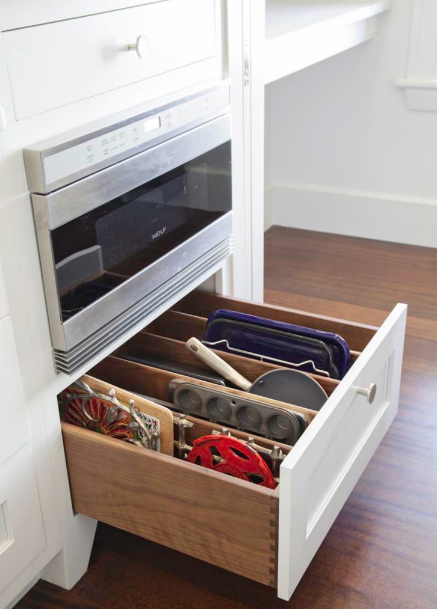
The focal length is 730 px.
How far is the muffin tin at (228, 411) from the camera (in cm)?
123.4
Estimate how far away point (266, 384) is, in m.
1.327
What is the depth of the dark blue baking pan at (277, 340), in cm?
143.3
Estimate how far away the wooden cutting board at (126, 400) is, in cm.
121.3
